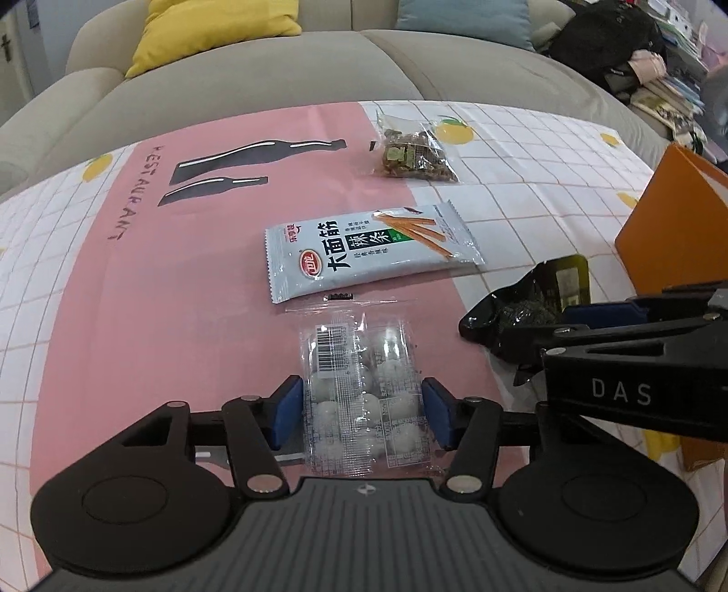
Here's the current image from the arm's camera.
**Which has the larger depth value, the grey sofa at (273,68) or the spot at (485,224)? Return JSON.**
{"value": "grey sofa at (273,68)"}

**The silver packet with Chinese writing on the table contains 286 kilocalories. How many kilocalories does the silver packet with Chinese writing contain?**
The silver packet with Chinese writing contains 286 kilocalories.

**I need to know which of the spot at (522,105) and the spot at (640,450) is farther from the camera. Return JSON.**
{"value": "spot at (522,105)"}

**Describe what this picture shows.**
A black gripper reaches around a clear packet of pale round items on a table covered with a pink and white checked cloth, with other snack packets nearby and a sofa behind.

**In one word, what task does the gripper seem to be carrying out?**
Grasping

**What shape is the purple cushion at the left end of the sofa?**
The cushion at the left end of the sofa is yellow, not purple, and it looks roughly rectangular.

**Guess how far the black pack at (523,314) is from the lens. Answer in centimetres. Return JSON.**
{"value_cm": 17.0}

